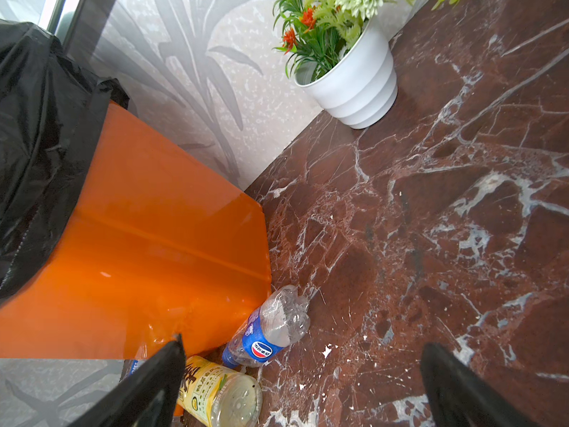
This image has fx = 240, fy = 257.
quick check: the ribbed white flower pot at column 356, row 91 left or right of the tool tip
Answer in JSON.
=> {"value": "right"}
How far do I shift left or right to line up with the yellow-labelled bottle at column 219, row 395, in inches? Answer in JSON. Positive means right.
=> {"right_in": -3.6}
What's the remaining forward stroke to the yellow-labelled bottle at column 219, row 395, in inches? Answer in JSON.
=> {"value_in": 4.0}
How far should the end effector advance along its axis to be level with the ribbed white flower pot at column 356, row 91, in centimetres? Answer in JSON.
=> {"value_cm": 29.2}
